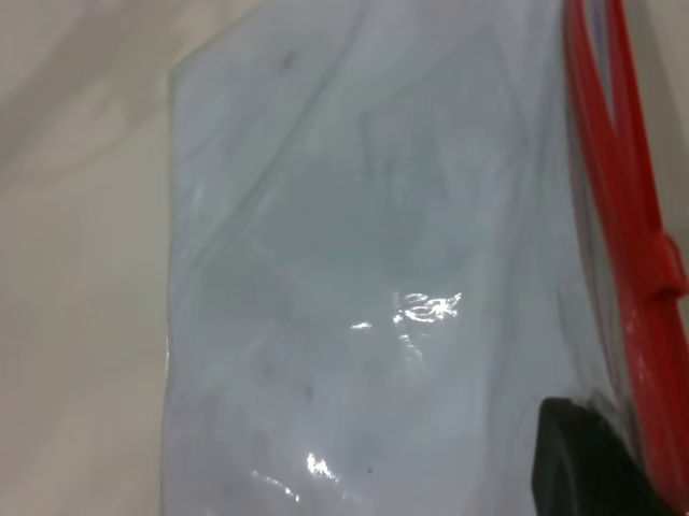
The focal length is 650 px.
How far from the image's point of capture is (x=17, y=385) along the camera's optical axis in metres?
0.342

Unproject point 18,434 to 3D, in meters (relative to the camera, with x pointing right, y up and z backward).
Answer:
(-0.158, -0.085, -0.327)

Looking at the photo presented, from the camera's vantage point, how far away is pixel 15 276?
0.381 metres

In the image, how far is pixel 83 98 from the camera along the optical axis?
40.8 centimetres

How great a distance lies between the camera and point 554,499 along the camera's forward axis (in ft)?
0.355

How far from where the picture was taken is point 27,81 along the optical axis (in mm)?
463

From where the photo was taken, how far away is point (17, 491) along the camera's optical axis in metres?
0.310

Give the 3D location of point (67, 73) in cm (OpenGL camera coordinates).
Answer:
(-17.7, 12.4, -43.0)

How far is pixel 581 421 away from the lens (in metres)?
0.112

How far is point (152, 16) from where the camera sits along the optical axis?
0.392 meters

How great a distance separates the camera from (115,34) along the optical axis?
0.410 meters
